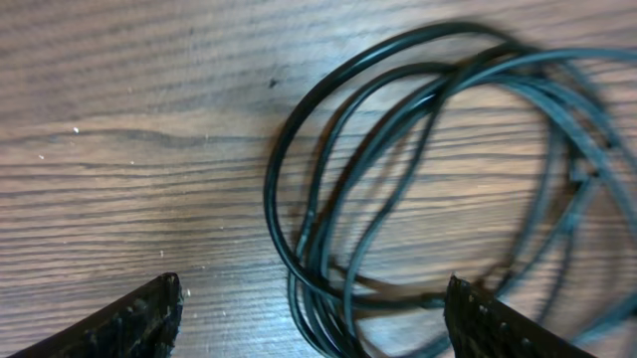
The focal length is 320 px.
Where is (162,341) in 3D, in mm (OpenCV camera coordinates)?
(-41, 43, 84)

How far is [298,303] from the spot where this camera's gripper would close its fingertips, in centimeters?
6.9

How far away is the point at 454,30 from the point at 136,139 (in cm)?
14.7

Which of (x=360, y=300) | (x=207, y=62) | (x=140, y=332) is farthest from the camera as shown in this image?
(x=360, y=300)

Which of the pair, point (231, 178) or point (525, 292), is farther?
point (525, 292)

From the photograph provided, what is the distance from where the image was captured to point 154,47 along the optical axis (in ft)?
0.442

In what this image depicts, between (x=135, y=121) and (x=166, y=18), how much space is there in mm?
45

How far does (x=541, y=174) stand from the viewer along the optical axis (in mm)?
157

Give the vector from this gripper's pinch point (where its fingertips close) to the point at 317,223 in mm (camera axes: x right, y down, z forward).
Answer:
(0, -13, 57)

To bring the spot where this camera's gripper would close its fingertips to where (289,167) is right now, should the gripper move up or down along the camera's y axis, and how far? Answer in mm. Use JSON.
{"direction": "up", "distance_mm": 39}

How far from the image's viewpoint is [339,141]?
0.482 feet

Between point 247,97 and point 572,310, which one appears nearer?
point 247,97

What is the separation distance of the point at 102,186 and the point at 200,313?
74 millimetres

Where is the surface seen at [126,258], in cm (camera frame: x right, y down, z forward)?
(-8.9, 3.6, 14.9)

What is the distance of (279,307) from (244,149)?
79mm

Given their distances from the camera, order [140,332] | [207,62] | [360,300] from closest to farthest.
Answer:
[140,332] < [207,62] < [360,300]

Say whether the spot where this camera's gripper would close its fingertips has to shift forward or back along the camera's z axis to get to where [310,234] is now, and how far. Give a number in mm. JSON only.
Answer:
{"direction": "forward", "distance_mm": 57}

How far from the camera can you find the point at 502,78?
0.144m

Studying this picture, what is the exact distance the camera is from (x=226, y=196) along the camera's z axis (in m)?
0.147

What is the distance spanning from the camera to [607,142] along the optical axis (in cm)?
15.6

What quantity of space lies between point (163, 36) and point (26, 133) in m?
0.072

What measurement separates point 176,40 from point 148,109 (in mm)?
32

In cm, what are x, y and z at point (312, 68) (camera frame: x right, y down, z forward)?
(-0.3, -4.8, 14.1)

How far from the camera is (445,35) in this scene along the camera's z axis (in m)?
0.142

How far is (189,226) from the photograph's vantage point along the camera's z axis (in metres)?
0.148

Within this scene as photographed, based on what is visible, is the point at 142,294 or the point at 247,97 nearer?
the point at 142,294

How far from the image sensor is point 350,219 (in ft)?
0.503
